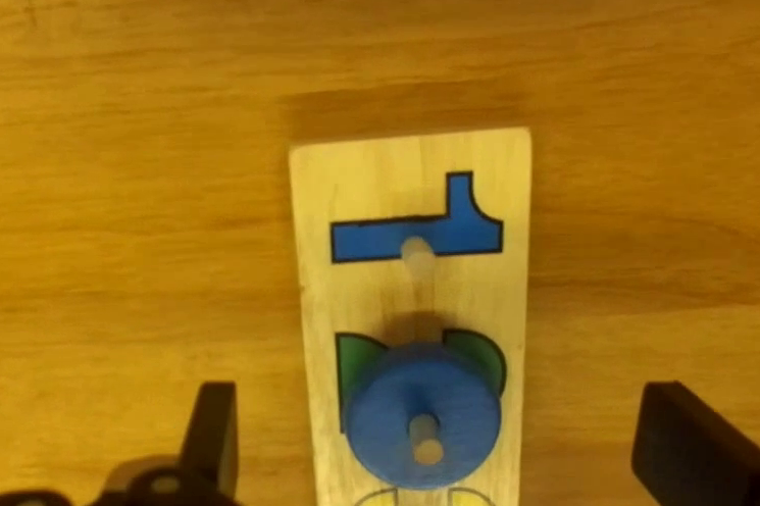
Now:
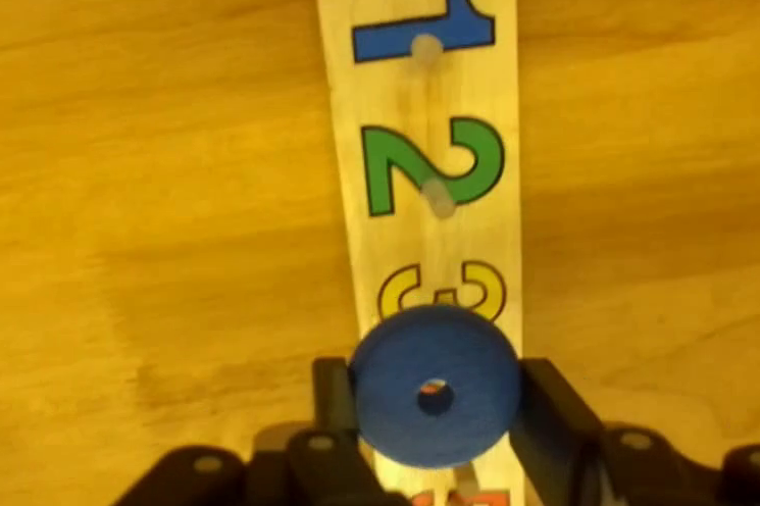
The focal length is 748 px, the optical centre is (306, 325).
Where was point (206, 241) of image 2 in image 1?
[169, 461]
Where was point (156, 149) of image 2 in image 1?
[120, 359]
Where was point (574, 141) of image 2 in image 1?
[606, 395]
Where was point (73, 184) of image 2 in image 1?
[18, 387]
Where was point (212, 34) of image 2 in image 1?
[199, 243]
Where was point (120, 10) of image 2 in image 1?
[93, 208]
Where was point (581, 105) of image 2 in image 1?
[618, 359]
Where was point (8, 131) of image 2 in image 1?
out of view
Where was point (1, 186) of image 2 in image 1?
out of view
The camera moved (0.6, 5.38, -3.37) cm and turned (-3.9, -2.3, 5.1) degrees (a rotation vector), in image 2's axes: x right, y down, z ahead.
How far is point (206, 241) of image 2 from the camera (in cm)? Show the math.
Match in image 1: (169, 461)
Lens distortion: small
Without the rotation = (169, 461) rotated by (3.9, 2.3, -5.1) degrees = (211, 418)
Parallax in y = 418 - 241 = 177 px
Pixels from centre = 418 - 325 = 93 px
Depth = (focal length · move down - pixels from centre · move ahead) / parallax = (748 · 5.38 - 93 · (-3.37)) / 177 = (4024.24 - (-313.41)) / 177 = 4337.65 / 177 = 24.5 cm
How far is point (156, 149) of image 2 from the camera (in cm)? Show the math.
Match in image 1: (120, 359)
Lens distortion: small
Without the rotation = (120, 359) rotated by (3.9, 2.3, -5.1) degrees = (153, 323)
Parallax in y = 323 - 149 = 174 px
Pixels from centre = 323 - 325 = -2 px
Depth = (focal length · move down - pixels from centre · move ahead) / parallax = (748 · 5.38 - (-2) · (-3.37)) / 174 = (4024.24 - 6.74) / 174 = 4017.5 / 174 = 23.1 cm
